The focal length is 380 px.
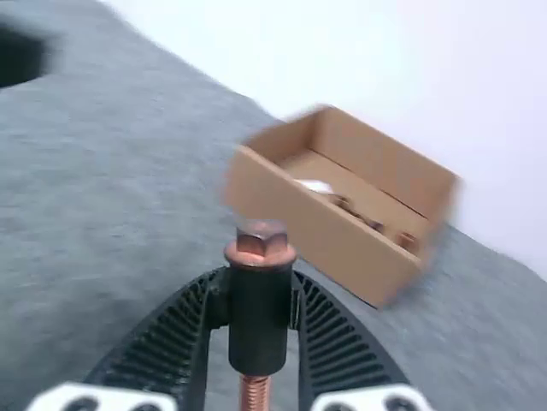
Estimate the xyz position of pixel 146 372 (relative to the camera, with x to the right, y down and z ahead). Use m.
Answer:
(-0.029, 0.035, 0.082)

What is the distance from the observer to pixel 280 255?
4.60 inches

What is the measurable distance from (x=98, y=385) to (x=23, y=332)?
21.0 centimetres

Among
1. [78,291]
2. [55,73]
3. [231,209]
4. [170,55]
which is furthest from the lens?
[170,55]

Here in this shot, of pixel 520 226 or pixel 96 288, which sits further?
pixel 520 226

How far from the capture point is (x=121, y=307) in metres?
0.270

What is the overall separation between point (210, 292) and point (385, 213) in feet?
1.200

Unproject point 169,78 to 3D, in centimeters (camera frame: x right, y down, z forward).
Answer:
(-15.6, -17.7, 53.7)

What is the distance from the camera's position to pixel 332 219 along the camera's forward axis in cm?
32.2

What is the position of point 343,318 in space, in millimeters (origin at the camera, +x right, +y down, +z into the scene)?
(16, 30, 102)

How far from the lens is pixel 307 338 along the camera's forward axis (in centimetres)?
9.6

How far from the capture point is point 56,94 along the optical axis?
1.397ft

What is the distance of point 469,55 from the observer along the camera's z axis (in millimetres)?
405

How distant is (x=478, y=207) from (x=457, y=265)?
8.6 centimetres

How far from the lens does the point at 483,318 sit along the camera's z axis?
1.225 feet

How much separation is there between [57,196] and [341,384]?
317mm

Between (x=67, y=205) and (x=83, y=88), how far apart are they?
0.196 meters

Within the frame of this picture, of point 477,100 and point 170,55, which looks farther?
point 170,55

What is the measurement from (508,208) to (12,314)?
19.02 inches

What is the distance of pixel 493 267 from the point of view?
44.2 cm

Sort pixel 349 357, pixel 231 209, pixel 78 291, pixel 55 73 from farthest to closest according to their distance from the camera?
pixel 55 73 > pixel 231 209 > pixel 78 291 > pixel 349 357

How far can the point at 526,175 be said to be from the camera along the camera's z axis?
1.390ft

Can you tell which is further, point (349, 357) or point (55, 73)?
point (55, 73)
